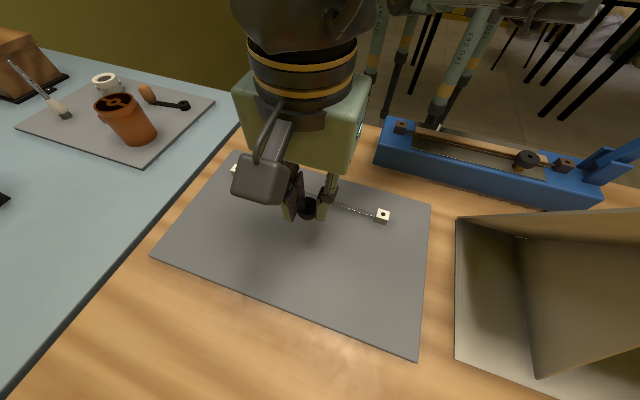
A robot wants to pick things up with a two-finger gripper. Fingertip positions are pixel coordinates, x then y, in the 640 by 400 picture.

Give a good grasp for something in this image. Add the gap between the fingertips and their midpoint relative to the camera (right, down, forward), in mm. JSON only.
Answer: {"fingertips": [[142, 109], [164, 93]], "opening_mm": 64, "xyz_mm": [-354, -211, 480]}

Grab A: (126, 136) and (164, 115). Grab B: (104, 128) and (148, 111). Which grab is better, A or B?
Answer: B

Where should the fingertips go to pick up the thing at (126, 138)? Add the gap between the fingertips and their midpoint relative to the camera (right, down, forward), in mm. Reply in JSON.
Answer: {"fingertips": [[100, 128], [149, 108]], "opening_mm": 81, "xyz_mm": [-340, -143, 396]}

